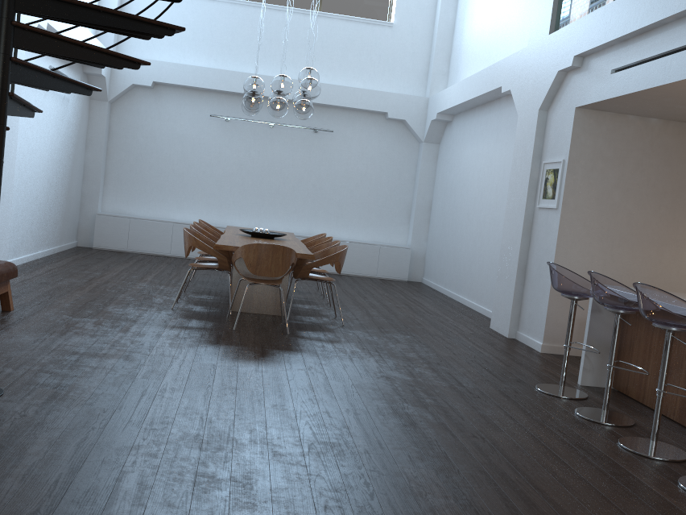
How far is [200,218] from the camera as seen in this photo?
507 inches

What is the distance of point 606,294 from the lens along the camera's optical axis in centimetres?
488

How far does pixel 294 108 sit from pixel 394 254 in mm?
5207

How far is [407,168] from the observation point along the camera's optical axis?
43.6 ft

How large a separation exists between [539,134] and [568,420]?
3.92m

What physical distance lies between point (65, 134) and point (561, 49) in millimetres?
7345

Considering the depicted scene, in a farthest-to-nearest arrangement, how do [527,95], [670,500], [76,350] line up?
[527,95] > [76,350] > [670,500]

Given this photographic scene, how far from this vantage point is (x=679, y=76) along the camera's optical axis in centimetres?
547

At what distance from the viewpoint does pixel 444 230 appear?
476 inches

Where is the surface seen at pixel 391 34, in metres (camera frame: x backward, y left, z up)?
(-13.04, -0.89, 4.08)

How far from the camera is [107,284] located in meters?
8.46

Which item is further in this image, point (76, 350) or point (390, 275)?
point (390, 275)

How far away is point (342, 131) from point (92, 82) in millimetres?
4405

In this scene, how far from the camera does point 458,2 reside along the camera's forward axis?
41.9 feet

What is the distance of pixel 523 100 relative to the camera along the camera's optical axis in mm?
8321

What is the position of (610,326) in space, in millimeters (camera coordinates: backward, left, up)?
(-6026, -2238, -572)

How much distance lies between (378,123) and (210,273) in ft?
14.8

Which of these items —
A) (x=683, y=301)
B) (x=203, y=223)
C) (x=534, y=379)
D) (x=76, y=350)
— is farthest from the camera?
(x=203, y=223)

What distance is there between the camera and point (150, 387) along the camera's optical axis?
4.46m

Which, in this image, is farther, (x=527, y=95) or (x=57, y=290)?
(x=527, y=95)

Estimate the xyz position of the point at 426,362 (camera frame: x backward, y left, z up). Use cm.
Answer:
(-622, -72, -91)

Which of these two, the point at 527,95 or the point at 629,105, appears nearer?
the point at 629,105

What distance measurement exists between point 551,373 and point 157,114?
8.84m
